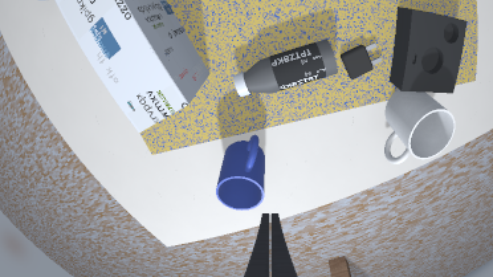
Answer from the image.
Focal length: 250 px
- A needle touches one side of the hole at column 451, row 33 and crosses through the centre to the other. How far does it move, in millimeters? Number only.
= 29
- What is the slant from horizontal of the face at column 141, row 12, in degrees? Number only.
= 90
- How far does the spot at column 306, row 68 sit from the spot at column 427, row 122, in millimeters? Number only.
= 228
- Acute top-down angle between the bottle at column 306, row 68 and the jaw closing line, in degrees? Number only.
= 19
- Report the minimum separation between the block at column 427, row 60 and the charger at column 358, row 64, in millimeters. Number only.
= 20
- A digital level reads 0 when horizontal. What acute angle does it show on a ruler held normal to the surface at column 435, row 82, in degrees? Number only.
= 90
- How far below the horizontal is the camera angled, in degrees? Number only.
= 57
